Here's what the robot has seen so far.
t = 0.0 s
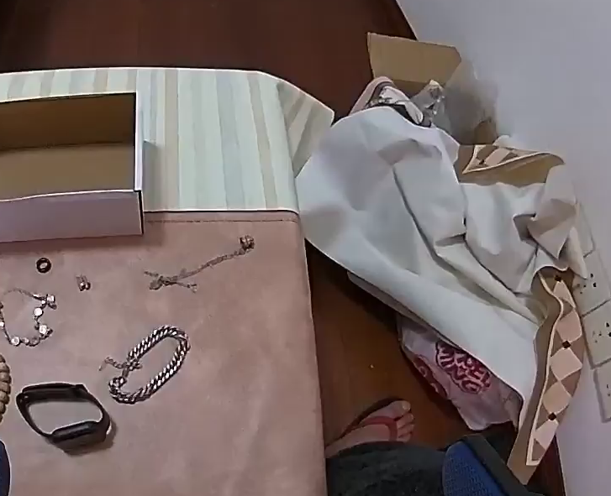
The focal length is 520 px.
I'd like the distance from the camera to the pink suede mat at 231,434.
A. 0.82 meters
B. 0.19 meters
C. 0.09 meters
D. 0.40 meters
D.

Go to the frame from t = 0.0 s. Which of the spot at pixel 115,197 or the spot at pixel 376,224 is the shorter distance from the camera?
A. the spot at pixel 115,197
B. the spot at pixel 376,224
A.

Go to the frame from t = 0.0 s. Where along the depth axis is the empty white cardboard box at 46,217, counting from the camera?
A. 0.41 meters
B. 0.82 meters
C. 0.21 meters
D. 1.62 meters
A.

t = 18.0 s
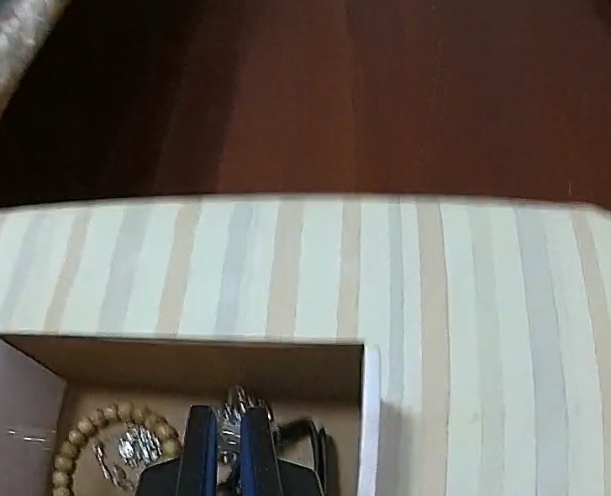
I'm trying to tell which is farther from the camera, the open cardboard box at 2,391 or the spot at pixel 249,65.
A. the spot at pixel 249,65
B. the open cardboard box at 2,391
A.

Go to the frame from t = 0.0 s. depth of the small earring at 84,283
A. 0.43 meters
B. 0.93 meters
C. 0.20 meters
A.

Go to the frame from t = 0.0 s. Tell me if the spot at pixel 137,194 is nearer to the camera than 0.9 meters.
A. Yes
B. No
A.

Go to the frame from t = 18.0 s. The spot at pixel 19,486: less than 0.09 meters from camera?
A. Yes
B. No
B.

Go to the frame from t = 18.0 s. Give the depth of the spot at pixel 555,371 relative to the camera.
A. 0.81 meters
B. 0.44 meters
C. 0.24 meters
C.

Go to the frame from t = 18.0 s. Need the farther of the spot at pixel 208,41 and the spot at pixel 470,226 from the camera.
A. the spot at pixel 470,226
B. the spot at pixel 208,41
B.

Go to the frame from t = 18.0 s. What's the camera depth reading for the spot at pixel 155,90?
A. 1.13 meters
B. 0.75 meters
A.

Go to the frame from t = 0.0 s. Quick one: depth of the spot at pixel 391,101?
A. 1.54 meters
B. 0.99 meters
B.

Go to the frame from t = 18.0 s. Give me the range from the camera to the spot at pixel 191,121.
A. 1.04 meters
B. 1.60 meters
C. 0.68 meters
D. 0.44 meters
A.

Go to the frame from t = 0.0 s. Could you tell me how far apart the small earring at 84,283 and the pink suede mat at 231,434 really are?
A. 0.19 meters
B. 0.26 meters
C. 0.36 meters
A.

